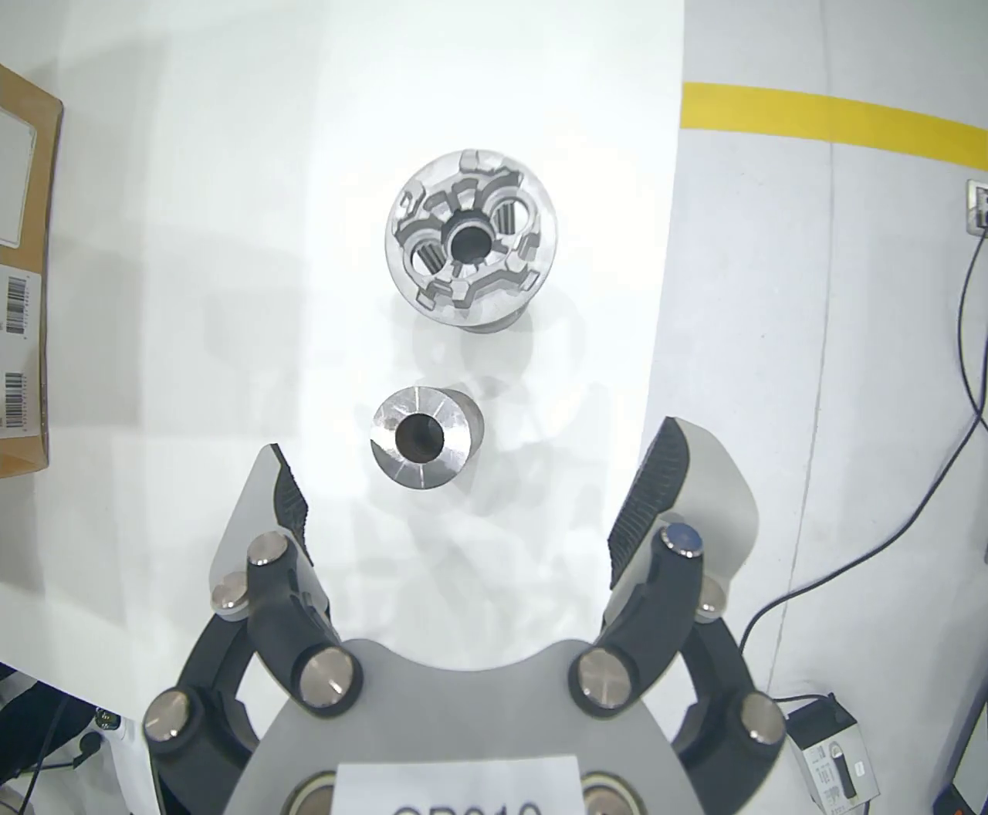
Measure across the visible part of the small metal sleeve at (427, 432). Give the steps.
Physical size ≈ 3.8 cm
Edges: (427, 387), (427, 488)
Size in the image = 488 − 387 = 101 px
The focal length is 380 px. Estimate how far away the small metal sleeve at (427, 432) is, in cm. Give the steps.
Depth = focal length × physical size / size in the image = 380 × 3.8 / 101 = 14.3 cm
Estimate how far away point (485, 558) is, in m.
0.189
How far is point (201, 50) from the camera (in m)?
0.188
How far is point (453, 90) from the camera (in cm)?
17.4
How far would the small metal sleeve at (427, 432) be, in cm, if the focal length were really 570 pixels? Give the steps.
Depth = focal length × physical size / size in the image = 570 × 3.8 / 101 = 21.4 cm
